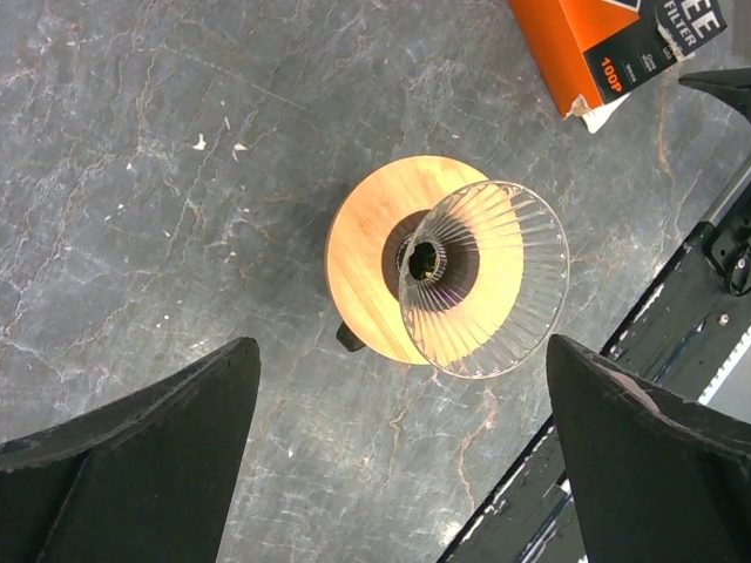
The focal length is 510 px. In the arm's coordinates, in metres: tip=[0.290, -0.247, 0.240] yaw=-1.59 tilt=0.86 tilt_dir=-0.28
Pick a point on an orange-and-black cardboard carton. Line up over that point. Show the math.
Orange-and-black cardboard carton: pixel (604, 41)
Spot straight below the gripper: (333, 303)
Error right in the picture ≈ 0.201 m
Error up in the picture ≈ 0.176 m
Picture right, in the arm's axes = (cos(yaw), sin(yaw)) = (cos(-1.59), sin(-1.59)) = (-0.019, -1.000)
Picture up, in the arm's axes = (-sin(yaw), cos(yaw)) = (1.000, -0.019)
Move = error right · picture right + error up · picture up = 0.201 · (-0.019, -1.000) + 0.176 · (1.000, -0.019) = (0.172, -0.204) m
New position = tip + move = (0.290, -0.247) + (0.172, -0.204) = (0.462, -0.451) m
Distance to move = √(0.172² + (-0.204)²) = 0.267 m
Lined up already (within 0.02 m)? 0.267 ≥ 0.02, so no
